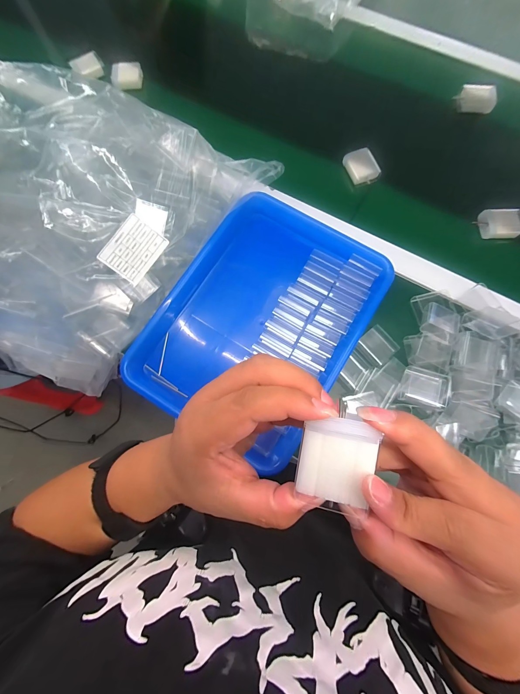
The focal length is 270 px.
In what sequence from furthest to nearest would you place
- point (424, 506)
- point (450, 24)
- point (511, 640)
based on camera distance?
point (450, 24) > point (511, 640) > point (424, 506)

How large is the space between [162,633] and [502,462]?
0.379 meters

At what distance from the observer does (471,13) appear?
533mm

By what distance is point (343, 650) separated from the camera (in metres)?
0.199

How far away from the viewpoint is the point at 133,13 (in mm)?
875

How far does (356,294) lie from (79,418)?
102.1cm

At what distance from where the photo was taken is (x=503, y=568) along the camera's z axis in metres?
0.121

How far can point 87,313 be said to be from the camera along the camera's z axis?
0.343 metres

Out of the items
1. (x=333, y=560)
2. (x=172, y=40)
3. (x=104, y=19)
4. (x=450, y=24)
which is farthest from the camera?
(x=172, y=40)

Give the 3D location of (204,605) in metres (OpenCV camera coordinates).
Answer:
(-0.039, 0.183, 0.191)

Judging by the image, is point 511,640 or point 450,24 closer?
point 511,640

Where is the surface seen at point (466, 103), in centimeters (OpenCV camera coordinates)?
(35.0, -41.4, 45.9)

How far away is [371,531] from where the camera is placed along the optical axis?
14.2cm

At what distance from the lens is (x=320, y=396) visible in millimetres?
155

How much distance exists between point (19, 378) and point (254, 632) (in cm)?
70.5

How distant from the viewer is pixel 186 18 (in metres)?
0.933

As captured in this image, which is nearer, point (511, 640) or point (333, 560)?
point (511, 640)

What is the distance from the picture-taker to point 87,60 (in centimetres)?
47.9

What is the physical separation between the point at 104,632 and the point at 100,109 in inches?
22.02

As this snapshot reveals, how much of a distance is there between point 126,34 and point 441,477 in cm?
145.3

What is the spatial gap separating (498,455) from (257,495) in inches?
12.92

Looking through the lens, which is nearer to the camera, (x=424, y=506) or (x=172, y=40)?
(x=424, y=506)

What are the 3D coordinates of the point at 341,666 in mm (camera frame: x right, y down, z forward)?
(57, 223, 189)
